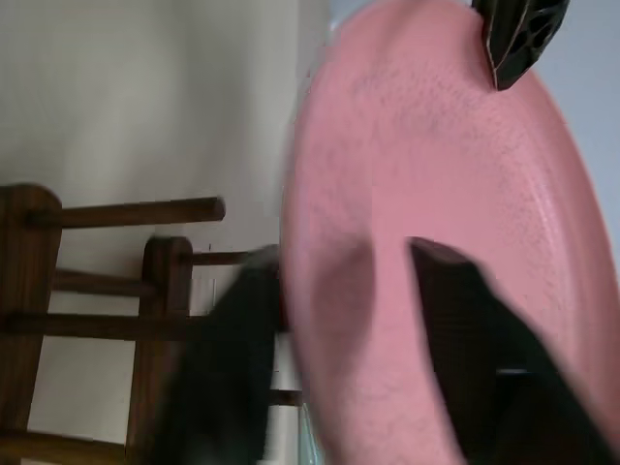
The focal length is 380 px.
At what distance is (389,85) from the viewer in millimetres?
130

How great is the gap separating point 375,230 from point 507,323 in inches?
2.20

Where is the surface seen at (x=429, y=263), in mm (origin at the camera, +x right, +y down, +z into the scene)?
(29, 7, 90)

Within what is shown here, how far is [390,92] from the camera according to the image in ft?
0.43

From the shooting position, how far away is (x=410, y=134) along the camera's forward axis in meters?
0.14

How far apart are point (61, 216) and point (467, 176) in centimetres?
16.4

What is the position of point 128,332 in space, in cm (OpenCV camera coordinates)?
(-6.0, 3.4, 12.9)

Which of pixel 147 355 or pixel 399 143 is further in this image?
pixel 147 355

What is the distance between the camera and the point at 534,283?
0.18m

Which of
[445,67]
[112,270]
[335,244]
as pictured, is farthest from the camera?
[112,270]

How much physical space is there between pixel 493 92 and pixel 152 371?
0.23 meters

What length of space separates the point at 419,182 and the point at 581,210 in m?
0.11

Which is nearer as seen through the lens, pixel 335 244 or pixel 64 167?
pixel 335 244

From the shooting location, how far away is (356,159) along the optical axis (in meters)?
0.12

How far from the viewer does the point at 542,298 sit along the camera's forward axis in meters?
0.18

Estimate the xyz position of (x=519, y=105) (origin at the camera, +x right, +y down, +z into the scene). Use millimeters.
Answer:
(100, -59, 177)

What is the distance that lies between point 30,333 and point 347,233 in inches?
4.71

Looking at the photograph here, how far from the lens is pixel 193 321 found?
124mm

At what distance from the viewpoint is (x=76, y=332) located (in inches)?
5.17

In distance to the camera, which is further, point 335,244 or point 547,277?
point 547,277

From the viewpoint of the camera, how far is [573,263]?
191mm

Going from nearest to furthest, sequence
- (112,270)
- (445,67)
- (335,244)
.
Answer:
1. (335,244)
2. (445,67)
3. (112,270)

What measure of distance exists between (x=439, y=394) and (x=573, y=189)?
0.530 ft
